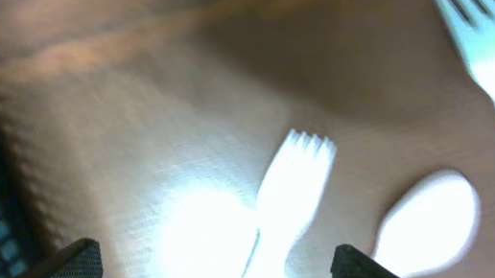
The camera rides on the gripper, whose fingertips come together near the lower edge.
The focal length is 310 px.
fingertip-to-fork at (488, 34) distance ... 14 centimetres.
